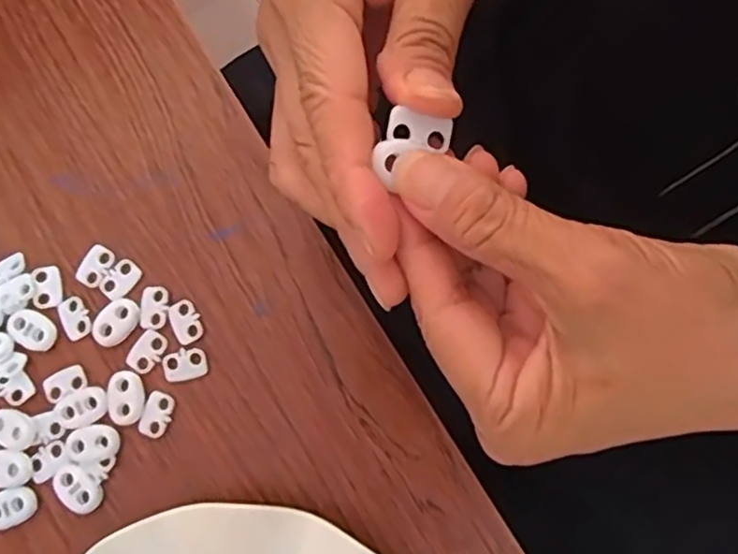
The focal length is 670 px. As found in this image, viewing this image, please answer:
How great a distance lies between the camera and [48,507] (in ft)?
0.93

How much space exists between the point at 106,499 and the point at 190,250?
11.2 cm

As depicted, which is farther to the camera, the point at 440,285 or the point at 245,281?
the point at 245,281

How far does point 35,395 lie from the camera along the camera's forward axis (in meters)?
0.29

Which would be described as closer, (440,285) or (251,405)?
(440,285)

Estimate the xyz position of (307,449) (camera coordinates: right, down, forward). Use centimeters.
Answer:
(-2.6, 7.3, 28.4)

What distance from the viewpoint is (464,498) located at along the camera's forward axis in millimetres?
275

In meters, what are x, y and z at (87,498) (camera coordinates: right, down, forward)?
(-0.118, 0.093, 0.280)

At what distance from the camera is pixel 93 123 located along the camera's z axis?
12.34 inches

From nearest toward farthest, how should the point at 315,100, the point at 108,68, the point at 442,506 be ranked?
the point at 315,100 → the point at 442,506 → the point at 108,68

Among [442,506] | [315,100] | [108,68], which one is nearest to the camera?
[315,100]

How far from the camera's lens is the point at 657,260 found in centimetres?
16.4

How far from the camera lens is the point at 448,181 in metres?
0.18

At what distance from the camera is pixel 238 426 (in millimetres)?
285

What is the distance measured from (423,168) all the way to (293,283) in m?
0.13

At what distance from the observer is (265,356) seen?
0.954 ft

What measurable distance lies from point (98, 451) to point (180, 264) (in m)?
0.09

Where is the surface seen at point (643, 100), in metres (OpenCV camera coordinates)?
(0.125, -0.080, 0.310)

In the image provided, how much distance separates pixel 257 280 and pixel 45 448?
116 millimetres

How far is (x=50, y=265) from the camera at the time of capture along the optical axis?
0.30 m

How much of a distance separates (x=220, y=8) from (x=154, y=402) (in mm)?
741

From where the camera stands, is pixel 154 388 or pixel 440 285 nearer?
pixel 440 285

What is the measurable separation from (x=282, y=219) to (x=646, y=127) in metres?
0.17
